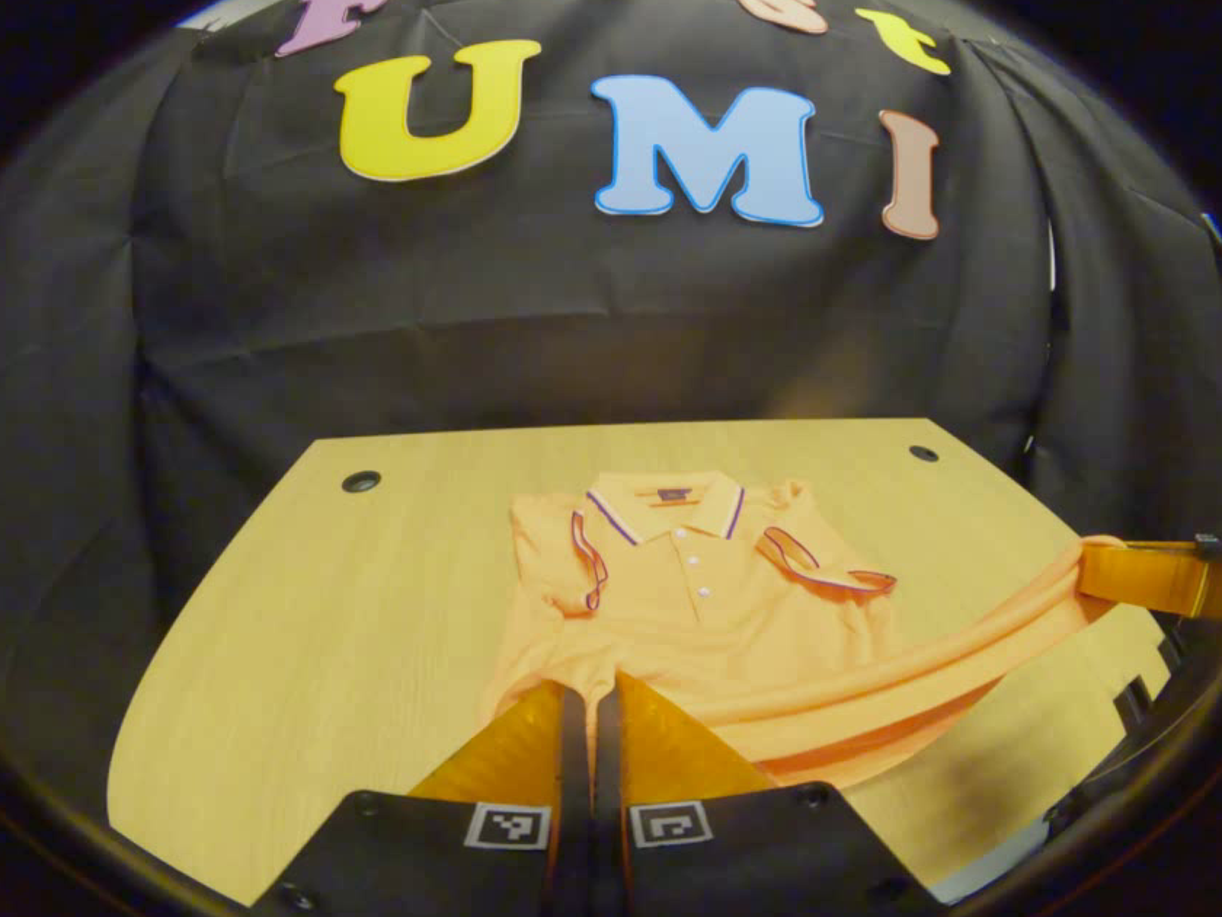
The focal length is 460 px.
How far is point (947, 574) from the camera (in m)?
0.387
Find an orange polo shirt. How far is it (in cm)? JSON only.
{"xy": [694, 584], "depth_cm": 41.3}
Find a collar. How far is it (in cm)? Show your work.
Pixel: (642, 521)
Edges: (601, 509), (741, 506)
Apparent span = √((741 - 601)² + (509 - 506)²) = 140 px
Actual span ≈ 16.1 cm
Distance from the camera = focal length · actual span / apparent span = 460 · 16.1 / 140 = 52.9 cm
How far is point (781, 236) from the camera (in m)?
0.606
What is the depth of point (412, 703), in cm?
29.3
